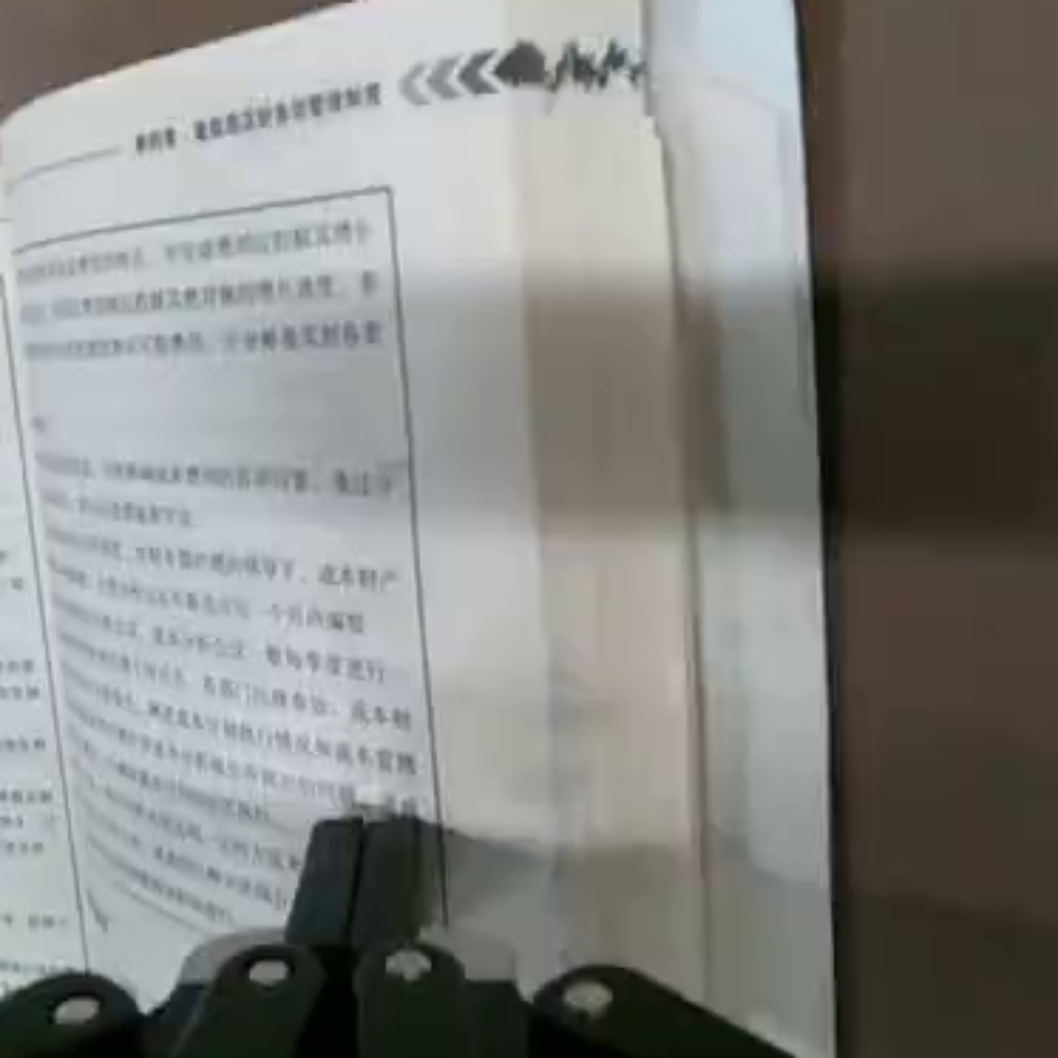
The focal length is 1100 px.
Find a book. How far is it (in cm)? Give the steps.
Pixel: (265, 492)
Opposite edges: (260, 30), (286, 901)
Size in the image = √((286 − 260)² + (901 − 30)²) = 871 px
Physical size ≈ 13.2 cm
Depth = focal length × physical size ÷ size in the image = 1100 × 13.2 ÷ 871 = 16.7 cm
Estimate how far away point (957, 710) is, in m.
0.129
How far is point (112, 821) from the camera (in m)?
0.209
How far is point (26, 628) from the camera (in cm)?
25.0
